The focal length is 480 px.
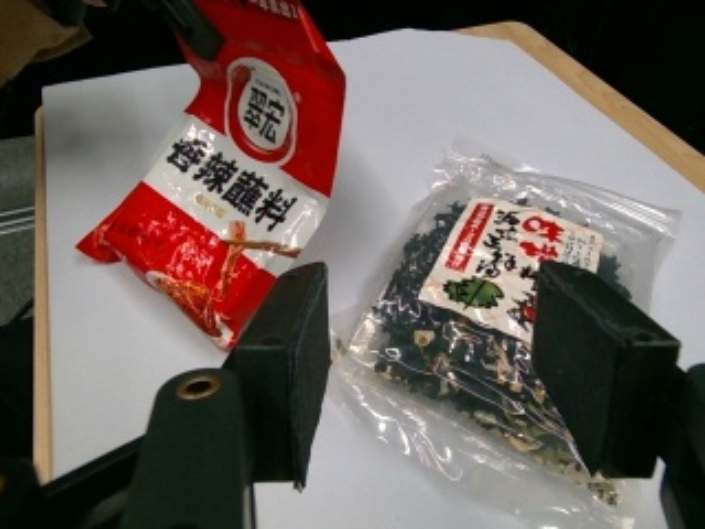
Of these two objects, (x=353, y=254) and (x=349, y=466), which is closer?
(x=349, y=466)

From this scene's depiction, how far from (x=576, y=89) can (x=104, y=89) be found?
49.7 centimetres

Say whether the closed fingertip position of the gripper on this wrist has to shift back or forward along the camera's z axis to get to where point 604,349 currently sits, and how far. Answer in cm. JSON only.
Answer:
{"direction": "back", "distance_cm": 4.1}

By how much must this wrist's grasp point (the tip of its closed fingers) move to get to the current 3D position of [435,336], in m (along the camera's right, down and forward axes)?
(0.030, 0.034, 0.161)

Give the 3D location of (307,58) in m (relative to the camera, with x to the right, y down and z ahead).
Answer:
(-0.024, -0.114, 0.266)

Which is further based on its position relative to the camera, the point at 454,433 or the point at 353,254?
the point at 353,254

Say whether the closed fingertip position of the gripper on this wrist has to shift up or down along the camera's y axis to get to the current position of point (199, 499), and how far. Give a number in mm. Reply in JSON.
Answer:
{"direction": "down", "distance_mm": 17}

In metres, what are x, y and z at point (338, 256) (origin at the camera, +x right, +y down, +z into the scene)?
(-0.010, -0.006, 0.348)

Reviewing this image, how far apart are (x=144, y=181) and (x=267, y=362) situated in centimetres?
30.9

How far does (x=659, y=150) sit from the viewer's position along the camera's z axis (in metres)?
0.437

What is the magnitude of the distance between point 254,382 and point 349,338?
21.9cm

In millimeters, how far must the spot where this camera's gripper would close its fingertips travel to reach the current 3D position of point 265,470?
54

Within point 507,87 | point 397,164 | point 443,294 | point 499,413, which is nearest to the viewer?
point 499,413

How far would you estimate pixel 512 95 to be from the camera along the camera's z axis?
19.09 inches

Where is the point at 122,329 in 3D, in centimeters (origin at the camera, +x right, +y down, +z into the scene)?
(-14.4, 4.1, 31.3)

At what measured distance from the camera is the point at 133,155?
42.4 cm

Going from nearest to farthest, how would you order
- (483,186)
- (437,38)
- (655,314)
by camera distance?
(655,314), (483,186), (437,38)

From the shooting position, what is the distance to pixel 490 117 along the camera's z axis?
0.460 m

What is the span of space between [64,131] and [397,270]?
338 millimetres

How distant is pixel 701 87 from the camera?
131.6 centimetres

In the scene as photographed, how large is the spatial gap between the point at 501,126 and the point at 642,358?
0.424 meters

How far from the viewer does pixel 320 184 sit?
29.4cm

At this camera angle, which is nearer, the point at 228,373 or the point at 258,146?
the point at 228,373

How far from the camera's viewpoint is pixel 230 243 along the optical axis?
310 millimetres

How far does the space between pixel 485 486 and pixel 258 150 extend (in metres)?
0.238

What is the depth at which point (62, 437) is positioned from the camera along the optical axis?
270 millimetres

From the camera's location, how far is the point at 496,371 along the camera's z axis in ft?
0.850
